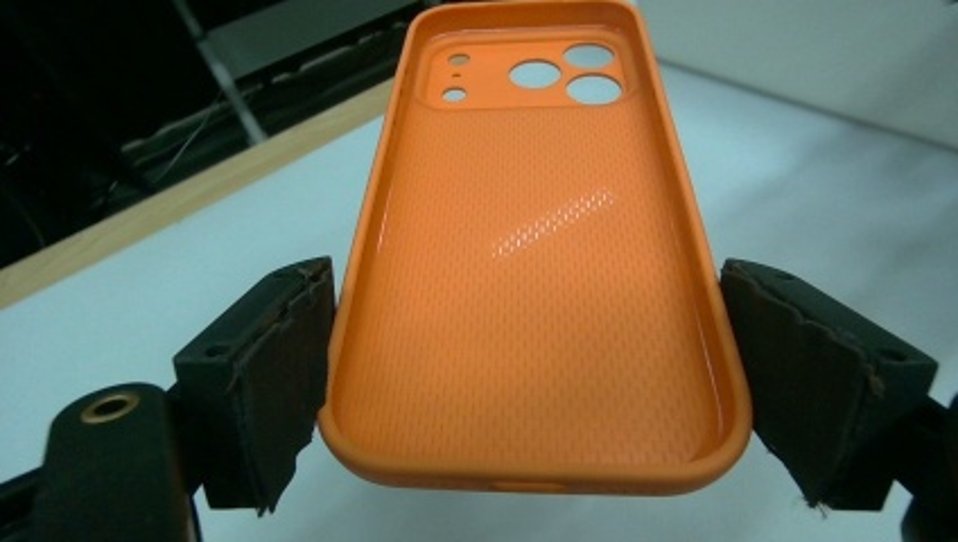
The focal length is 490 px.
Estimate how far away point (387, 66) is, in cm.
189.5
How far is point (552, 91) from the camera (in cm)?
15.8
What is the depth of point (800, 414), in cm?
7.1
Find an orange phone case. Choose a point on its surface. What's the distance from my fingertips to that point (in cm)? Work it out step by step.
Where the fingertips would meet: at (520, 304), depth ≈ 11.4 cm
Orange phone case: at (536, 366), depth ≈ 9.8 cm
Forward = object depth − fingertip depth = 9.8 − 11.4 = -1.6 cm
Right of the fingertips ≈ 0.2 cm
Down from the fingertips ≈ 1.1 cm
Straight-line distance = √(forward² + right² + down²) = √((-1.6)² + 0.2² + 1.1²) = 2.0 cm
